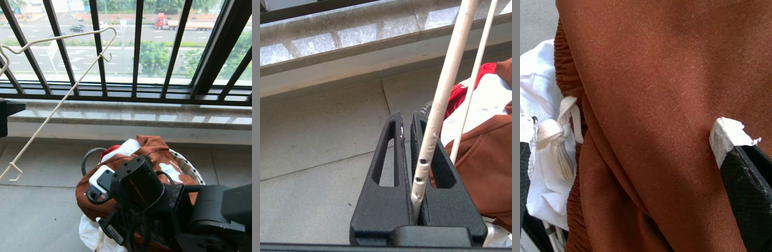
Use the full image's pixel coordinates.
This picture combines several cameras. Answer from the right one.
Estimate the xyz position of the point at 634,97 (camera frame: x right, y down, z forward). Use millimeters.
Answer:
(-5, -13, 127)

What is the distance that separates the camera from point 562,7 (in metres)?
0.138

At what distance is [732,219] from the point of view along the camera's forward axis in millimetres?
119

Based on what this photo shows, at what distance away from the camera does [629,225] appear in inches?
6.17

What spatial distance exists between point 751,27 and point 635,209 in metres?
0.105

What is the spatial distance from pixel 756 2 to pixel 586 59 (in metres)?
0.074

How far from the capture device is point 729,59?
0.410 ft

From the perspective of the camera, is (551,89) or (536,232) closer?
(551,89)

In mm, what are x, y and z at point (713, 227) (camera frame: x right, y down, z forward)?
(28, 43, 121)

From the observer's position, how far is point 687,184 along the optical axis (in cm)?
12.3

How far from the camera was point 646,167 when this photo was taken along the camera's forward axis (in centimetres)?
13.0

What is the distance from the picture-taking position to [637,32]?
0.132 meters

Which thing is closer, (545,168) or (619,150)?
(619,150)

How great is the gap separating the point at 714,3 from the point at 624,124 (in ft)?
0.214

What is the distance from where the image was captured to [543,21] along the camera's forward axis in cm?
55.0

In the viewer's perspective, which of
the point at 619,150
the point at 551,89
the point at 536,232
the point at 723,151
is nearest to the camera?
the point at 723,151

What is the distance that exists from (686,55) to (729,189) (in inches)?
2.38
